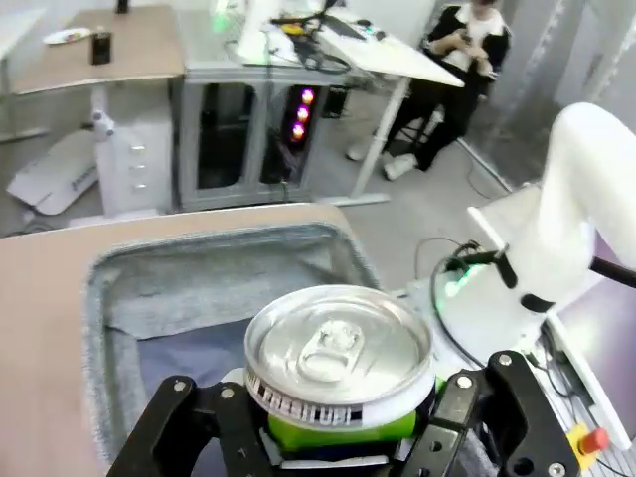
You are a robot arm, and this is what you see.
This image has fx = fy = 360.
(1) depth from camera for the surface at 116,280
Solution: 0.26 meters
(2) Next: the surface at 454,360 or the surface at 588,77, which is closer to the camera?
Solution: the surface at 454,360
(3) is the surface at 535,412 more distant from the lens than the surface at 33,203
Solution: no
(4) Identify the one closer to the camera: the surface at 330,15 or the surface at 475,177.
Solution: the surface at 330,15
(5) What is the true 3D distance from the surface at 535,412 to the surface at 116,280?
Solution: 0.29 meters
